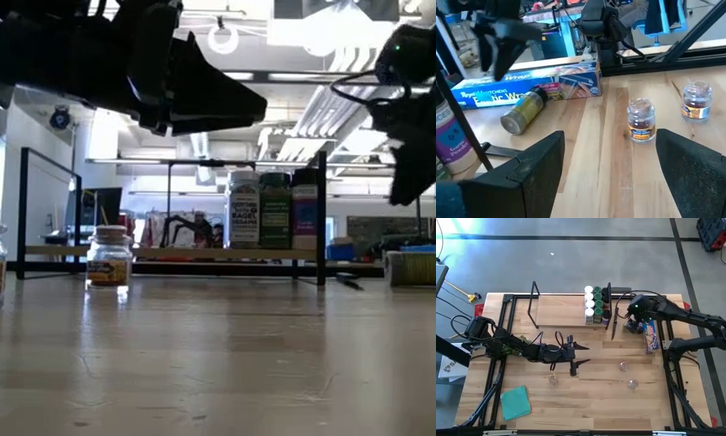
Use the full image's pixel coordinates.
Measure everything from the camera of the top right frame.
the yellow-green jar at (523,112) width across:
4 cm
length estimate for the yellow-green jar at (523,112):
11 cm
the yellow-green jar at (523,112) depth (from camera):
39 cm
